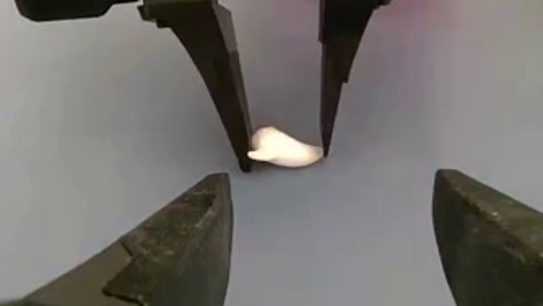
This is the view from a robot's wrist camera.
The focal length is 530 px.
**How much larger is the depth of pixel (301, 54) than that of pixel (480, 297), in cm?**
18.8

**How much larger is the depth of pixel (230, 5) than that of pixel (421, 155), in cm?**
6.8

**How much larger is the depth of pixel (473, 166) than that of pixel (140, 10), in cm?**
3.4

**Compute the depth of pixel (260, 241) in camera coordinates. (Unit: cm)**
21.2

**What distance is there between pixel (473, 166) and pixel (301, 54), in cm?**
10.3

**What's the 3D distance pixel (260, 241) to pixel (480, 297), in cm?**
13.1

